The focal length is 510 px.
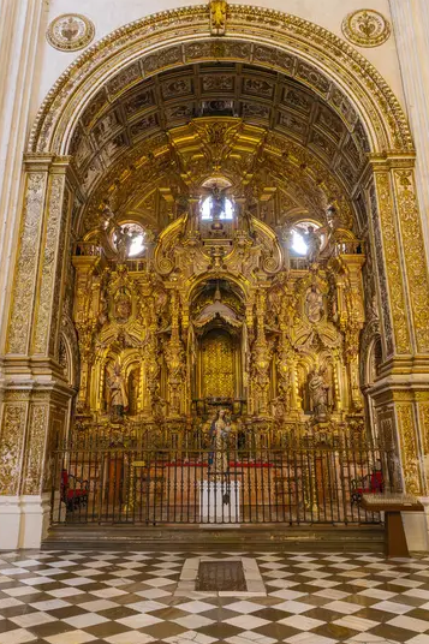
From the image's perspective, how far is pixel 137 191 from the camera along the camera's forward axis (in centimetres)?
1630

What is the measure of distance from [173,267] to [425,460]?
9745 millimetres

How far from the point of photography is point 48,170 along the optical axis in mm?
9796

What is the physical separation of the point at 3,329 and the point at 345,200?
1024cm

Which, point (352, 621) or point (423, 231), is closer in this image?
point (352, 621)

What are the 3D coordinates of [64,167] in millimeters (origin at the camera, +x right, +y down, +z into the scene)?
(-2931, -3014, 9858)

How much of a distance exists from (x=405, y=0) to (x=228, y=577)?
11.3m

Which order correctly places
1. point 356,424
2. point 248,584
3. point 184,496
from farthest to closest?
point 356,424
point 184,496
point 248,584

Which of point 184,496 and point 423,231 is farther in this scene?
point 184,496

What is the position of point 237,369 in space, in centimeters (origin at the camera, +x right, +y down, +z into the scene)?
(73, 151, 1625)

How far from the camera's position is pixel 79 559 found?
7.08 m

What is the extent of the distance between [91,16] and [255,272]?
808cm

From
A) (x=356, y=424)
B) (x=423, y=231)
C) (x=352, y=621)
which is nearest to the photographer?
(x=352, y=621)

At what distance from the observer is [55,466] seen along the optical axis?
29.3ft

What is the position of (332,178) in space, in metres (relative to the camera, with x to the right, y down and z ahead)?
(3.46, -4.22, 14.88)

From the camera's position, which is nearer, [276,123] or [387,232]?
[387,232]

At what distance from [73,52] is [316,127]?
254 inches

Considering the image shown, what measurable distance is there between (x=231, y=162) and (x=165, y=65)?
17.0 ft

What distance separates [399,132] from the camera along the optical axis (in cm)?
992

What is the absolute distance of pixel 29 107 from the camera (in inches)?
397

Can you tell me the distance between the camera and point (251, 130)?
15578 mm

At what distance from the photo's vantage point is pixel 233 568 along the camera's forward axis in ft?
20.7

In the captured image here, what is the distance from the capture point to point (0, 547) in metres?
7.83
